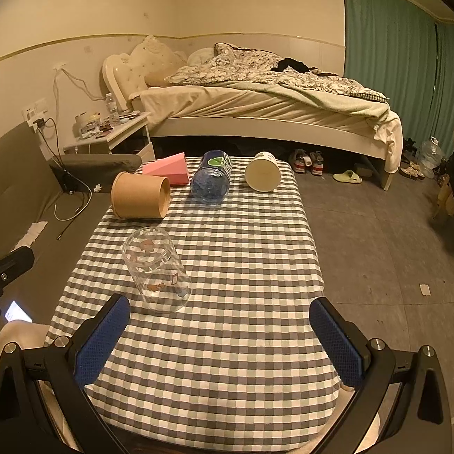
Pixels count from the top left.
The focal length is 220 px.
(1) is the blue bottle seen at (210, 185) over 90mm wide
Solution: No
